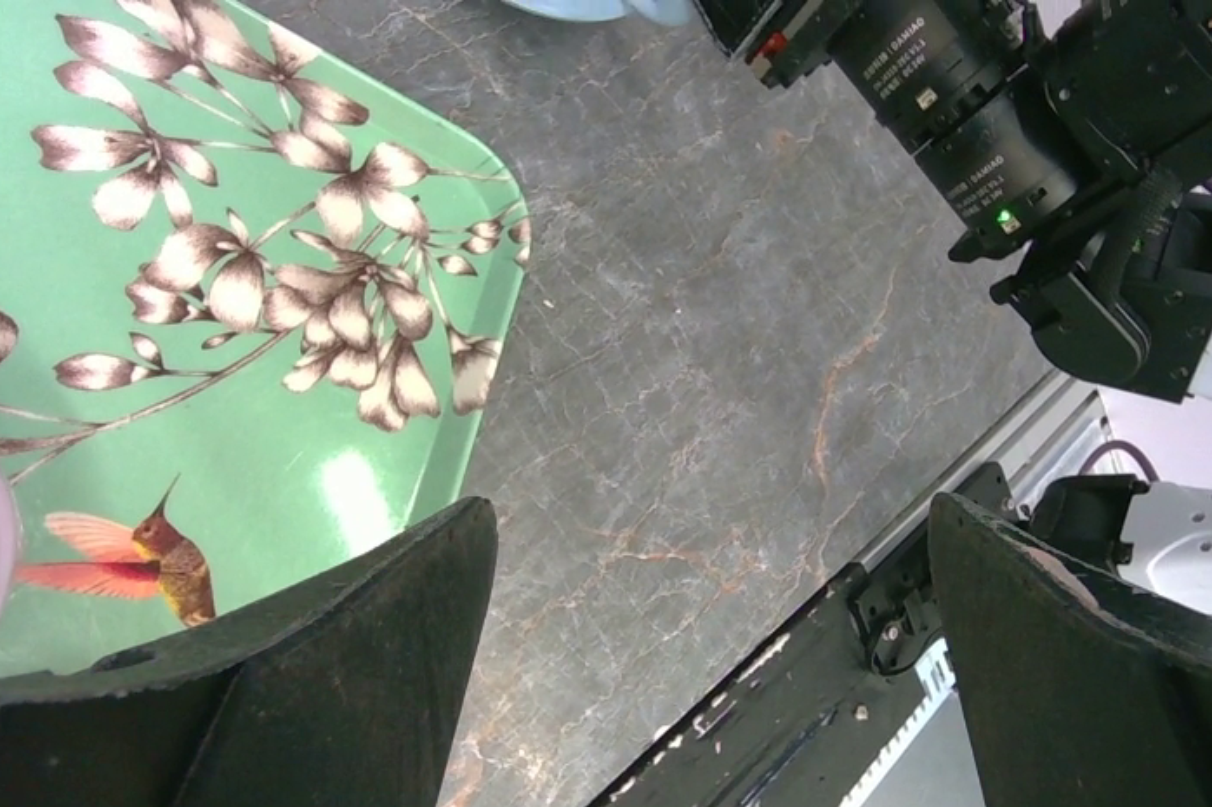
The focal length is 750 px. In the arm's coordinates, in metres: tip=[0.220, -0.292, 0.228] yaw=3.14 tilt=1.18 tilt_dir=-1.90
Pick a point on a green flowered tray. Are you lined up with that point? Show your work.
Green flowered tray: at (249, 261)
Spot straight below the gripper: (403, 538)
Gap right in the picture: about -0.066 m
Gap up in the picture: about 0.106 m
Picture right, in the arm's axes = (cos(yaw), sin(yaw)) = (cos(3.14), sin(3.14)) = (-1.000, 0.002)
Picture up, in the arm's axes = (-sin(yaw), cos(yaw)) = (-0.002, -1.000)
Move = gap right * picture right + gap up * picture up = -0.066 * (-1.000, 0.002) + 0.106 * (-0.002, -1.000) = (0.066, -0.106) m
New position = tip + move = (0.220, -0.292) + (0.066, -0.106) = (0.286, -0.398) m
Length of the move = sqrt(0.066^2 + (-0.106)^2) = 0.125 m
Lined up (within 0.02 m)? 0.125 >= 0.02, so no
